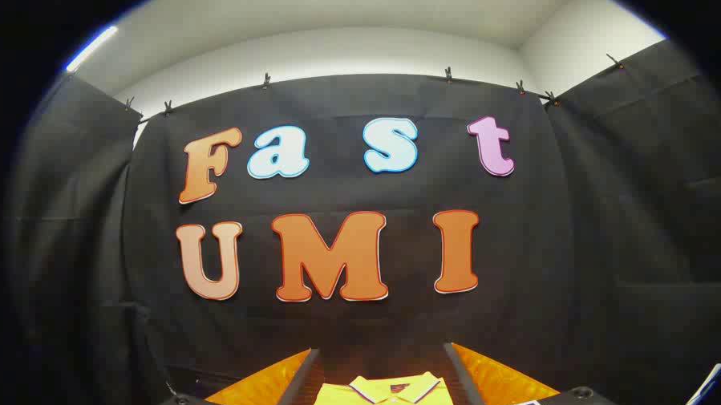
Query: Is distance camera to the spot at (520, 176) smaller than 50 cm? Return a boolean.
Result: False
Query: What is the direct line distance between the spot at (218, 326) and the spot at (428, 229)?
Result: 83.7 cm.
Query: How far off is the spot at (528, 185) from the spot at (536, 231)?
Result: 21.5 cm.
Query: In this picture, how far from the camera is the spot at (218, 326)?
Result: 73.5 cm.
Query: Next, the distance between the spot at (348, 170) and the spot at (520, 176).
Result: 67.7 cm.
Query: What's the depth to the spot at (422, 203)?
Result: 86.6 cm.
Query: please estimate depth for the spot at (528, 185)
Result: 90.5 cm.
